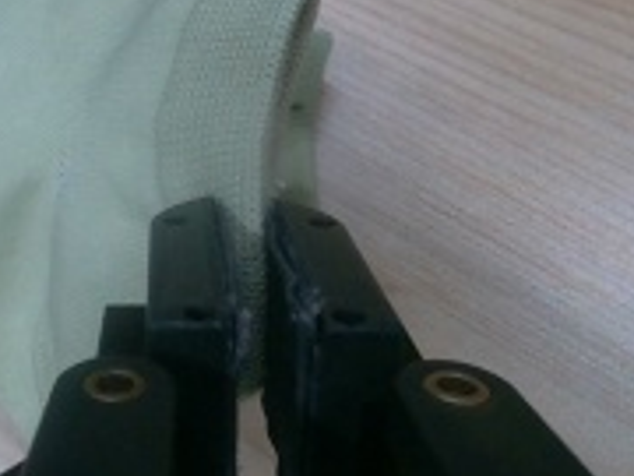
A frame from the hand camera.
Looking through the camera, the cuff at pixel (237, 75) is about 11 centimeters away.
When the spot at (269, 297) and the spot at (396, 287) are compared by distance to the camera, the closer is the spot at (269, 297).
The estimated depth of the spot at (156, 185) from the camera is 11 centimeters.
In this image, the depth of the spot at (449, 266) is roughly 17 centimeters.
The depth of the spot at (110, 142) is 12 centimeters.
